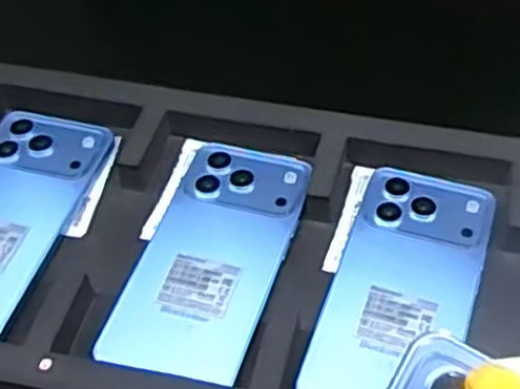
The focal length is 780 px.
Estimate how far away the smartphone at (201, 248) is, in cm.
44.0
